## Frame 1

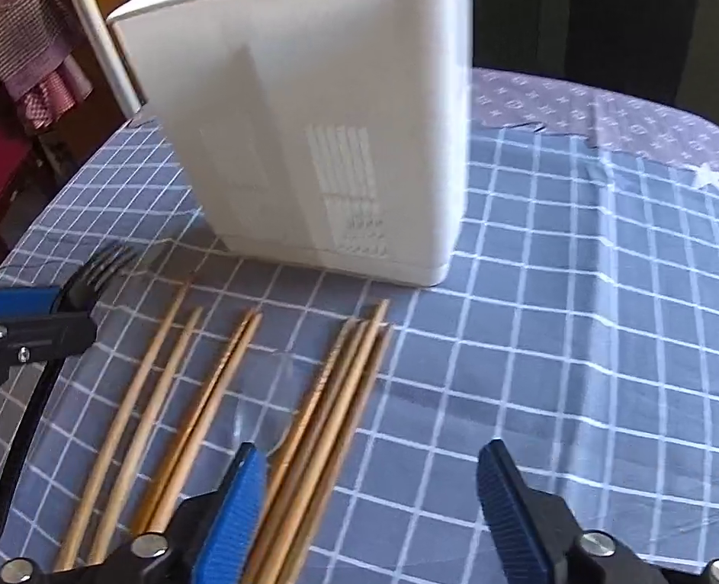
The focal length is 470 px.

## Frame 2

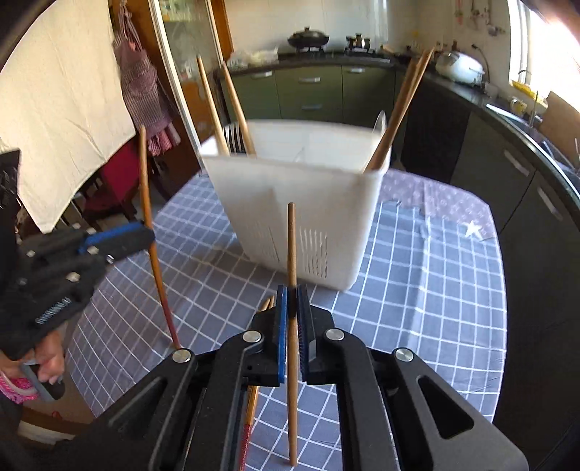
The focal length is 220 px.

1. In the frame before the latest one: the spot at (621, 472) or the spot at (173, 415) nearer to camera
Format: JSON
{"result": "spot at (621, 472)"}
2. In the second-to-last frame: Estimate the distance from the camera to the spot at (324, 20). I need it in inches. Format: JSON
{"result_in": 5.3}
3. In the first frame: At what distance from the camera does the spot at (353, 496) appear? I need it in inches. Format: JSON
{"result_in": 7.1}
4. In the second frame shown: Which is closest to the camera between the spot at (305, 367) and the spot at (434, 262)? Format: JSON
{"result": "spot at (305, 367)"}
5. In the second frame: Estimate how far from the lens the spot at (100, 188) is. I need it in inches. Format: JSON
{"result_in": 42.5}
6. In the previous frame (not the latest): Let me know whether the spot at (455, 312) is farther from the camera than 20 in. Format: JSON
{"result": false}
